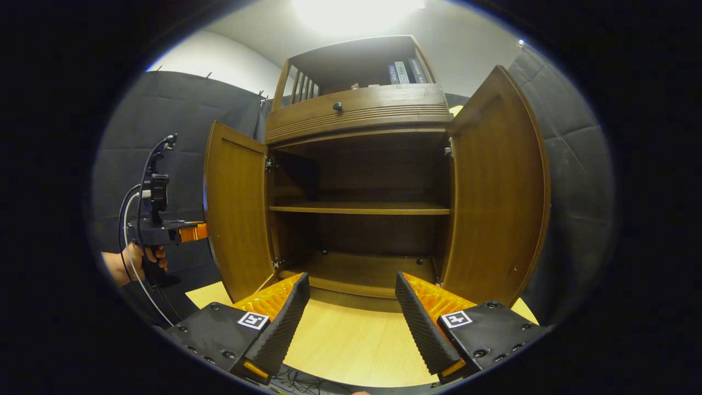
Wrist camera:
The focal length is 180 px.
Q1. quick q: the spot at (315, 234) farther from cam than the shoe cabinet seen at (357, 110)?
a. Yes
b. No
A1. a

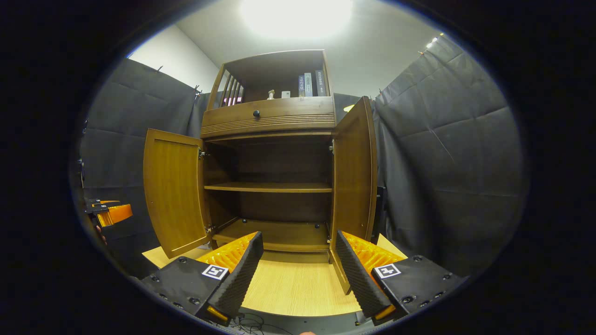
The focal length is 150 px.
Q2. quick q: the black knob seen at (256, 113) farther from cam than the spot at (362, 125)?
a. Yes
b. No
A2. a

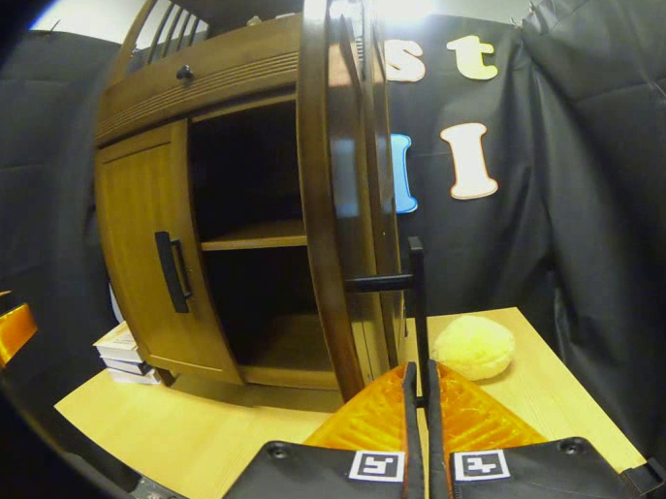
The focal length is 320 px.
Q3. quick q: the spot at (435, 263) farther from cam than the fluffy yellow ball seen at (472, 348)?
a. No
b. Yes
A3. b

